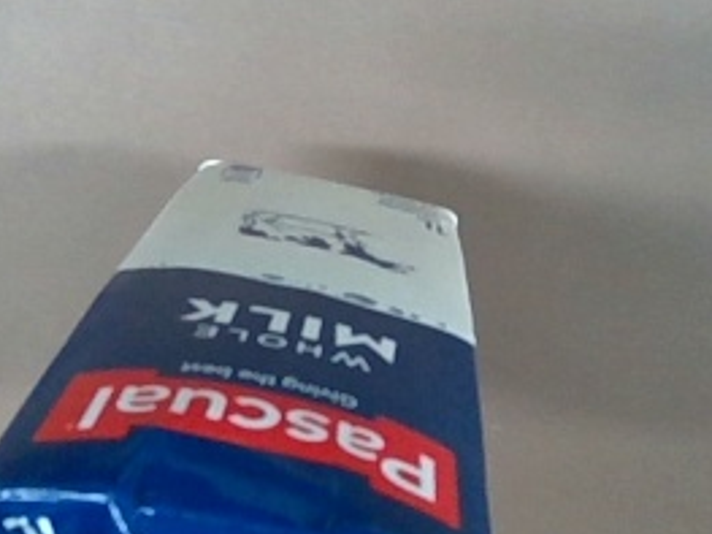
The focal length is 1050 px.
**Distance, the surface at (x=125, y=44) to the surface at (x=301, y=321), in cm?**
24.2 cm

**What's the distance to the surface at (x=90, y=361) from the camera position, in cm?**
15.2 cm

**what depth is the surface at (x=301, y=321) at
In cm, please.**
17.2 cm

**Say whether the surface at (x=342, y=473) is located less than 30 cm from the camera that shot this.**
yes

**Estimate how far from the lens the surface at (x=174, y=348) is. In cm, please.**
15.7 cm

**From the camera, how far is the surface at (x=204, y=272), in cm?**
18.5 cm

